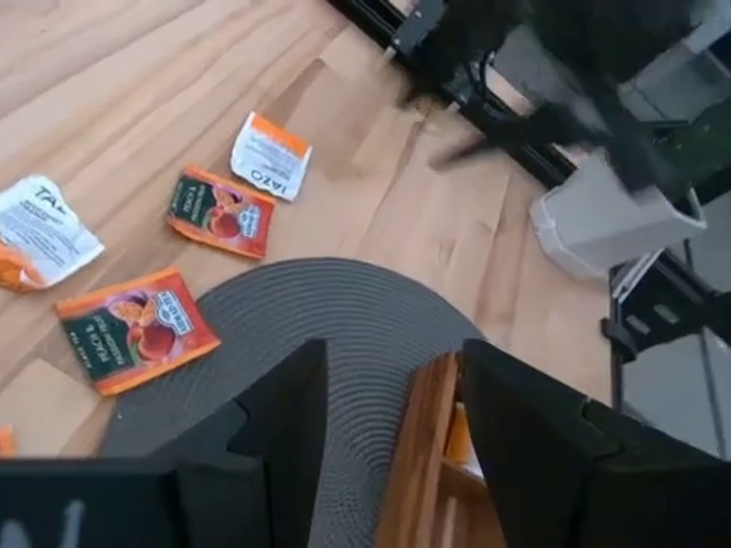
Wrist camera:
fingertips to the yellow-orange mango tea sachet at pixel [22, 241] under 0.35 metres? Answer in JSON.
Answer: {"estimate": true}
In a straight line, how far is the orange tea sachet at pixel [137, 329] from the fingertips? Use metres. Answer in JSON.
Answer: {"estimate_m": 0.237}
